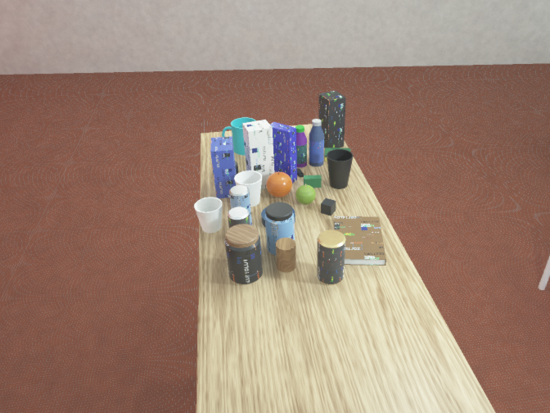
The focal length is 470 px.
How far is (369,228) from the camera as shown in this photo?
1.276m

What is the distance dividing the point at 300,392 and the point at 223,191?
722 millimetres

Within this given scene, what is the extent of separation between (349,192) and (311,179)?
127 mm

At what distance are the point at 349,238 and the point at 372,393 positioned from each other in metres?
0.453

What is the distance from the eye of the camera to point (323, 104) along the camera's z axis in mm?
1640

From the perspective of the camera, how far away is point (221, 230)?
133.1 cm

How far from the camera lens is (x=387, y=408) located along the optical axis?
855 millimetres

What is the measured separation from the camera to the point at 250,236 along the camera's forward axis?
1092mm

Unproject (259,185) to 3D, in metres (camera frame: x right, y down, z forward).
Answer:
(-0.047, -0.062, 1.388)

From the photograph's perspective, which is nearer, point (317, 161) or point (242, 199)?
point (242, 199)

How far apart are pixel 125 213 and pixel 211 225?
161.8cm

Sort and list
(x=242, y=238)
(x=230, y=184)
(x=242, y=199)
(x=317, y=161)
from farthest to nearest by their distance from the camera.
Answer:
(x=317, y=161) > (x=230, y=184) > (x=242, y=199) > (x=242, y=238)

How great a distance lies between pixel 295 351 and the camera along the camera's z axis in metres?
0.971

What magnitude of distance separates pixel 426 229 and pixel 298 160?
1.216m

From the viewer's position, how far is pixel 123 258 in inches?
95.66

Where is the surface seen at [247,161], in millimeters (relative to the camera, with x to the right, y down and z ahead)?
(-86, -140, 1478)

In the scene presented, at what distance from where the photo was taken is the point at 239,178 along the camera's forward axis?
1.424 metres

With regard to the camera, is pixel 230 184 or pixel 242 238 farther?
pixel 230 184

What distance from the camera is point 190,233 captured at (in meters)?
2.577

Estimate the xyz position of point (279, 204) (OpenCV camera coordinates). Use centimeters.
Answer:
(1.2, -0.5, 119.8)

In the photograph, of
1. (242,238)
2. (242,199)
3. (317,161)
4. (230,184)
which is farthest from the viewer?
(317,161)

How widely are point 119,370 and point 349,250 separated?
1.160 meters
